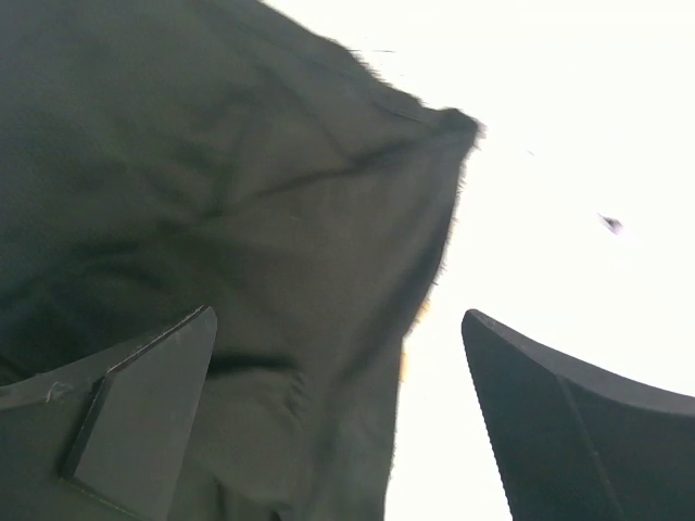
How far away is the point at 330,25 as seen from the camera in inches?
7.68

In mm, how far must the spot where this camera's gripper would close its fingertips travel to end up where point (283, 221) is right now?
66

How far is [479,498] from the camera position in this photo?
43.7 centimetres

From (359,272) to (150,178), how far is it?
12.5cm

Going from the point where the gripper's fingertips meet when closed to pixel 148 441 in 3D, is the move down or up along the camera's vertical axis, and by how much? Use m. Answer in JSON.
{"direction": "down", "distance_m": 0.024}

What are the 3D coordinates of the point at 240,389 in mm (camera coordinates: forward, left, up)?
(198, 46, -58)

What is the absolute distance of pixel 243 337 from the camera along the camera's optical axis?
194mm

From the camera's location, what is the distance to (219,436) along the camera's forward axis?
7.68 inches

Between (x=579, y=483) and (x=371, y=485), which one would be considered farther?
(x=371, y=485)

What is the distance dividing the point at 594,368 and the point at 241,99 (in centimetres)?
15.3

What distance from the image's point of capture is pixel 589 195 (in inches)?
19.45

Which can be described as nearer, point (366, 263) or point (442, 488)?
point (366, 263)

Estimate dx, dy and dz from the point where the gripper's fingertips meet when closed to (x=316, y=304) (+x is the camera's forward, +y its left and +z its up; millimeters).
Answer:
(73, 10, -3)

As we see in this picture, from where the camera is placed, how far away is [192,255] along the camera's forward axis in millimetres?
169

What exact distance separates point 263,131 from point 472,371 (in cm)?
12.6

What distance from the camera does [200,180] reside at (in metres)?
0.17

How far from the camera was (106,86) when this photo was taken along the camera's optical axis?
13.7cm

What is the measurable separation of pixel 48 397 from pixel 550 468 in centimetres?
9.5

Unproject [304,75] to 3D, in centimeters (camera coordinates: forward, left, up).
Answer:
(19.0, 1.5, 8.5)

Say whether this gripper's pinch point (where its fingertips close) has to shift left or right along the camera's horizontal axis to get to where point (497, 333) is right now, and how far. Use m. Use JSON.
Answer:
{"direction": "right", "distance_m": 0.045}

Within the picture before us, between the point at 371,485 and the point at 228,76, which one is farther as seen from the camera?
the point at 371,485

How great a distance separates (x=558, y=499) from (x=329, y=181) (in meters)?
0.16

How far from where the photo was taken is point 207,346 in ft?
0.47

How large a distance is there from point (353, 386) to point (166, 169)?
16.5cm

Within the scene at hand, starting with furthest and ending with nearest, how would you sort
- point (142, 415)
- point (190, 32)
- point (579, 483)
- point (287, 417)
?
point (287, 417)
point (190, 32)
point (142, 415)
point (579, 483)

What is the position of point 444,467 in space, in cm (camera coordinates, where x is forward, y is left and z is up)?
(36.5, -9.1, -17.5)

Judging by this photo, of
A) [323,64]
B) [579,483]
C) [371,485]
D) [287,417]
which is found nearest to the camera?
[579,483]
